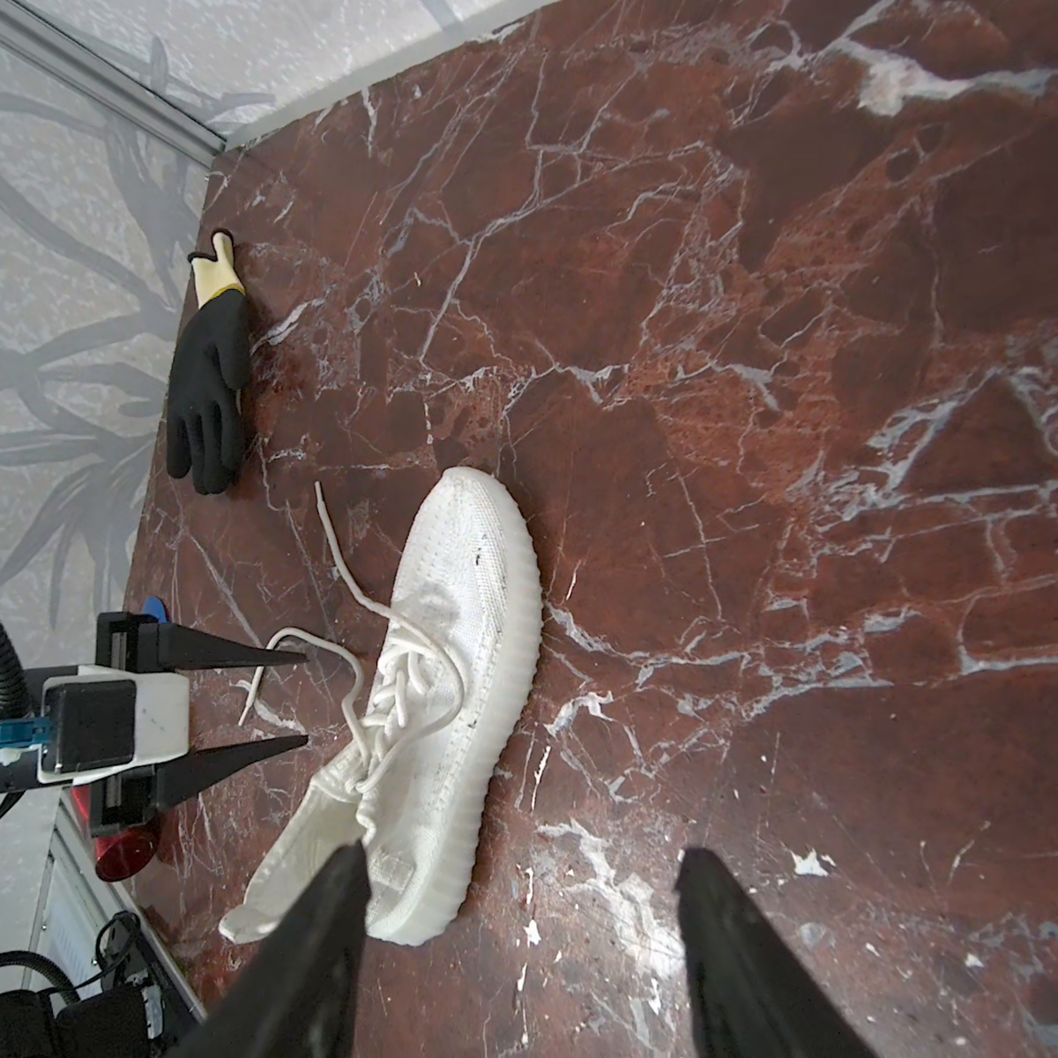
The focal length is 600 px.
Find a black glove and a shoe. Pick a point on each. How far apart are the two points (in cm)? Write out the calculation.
Black glove: at (210, 361), depth ≈ 52.9 cm
Shoe: at (398, 795), depth ≈ 29.5 cm
Difference across the image ≈ 33.9 cm
Depth difference = 52.9 − 29.5 = 23.4 cm
Total distance = √(difference across the image² + depth difference²) = √(33.9² + 23.4²) = 41.2 cm
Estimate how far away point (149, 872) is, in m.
0.557
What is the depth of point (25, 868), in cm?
69.3
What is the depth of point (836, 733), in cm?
22.9
